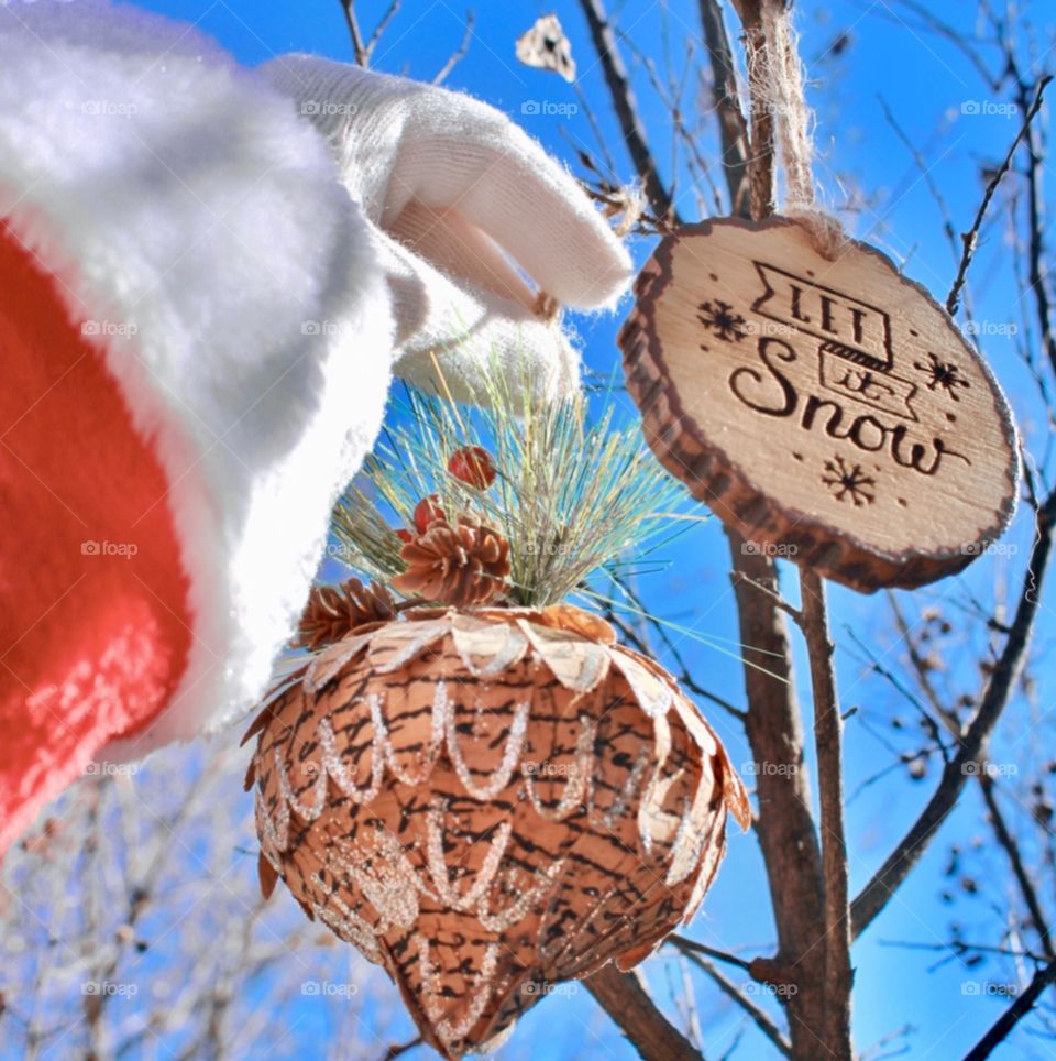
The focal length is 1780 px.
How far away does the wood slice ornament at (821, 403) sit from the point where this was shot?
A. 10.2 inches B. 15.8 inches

B. 15.8 inches

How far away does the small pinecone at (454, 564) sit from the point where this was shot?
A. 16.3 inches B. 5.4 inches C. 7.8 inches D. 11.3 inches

A. 16.3 inches

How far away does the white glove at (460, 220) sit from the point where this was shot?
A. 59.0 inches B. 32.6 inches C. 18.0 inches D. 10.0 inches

C. 18.0 inches

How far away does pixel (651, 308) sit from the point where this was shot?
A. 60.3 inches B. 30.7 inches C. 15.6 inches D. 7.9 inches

C. 15.6 inches

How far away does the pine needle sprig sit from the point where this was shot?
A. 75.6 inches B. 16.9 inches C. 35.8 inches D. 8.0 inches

B. 16.9 inches

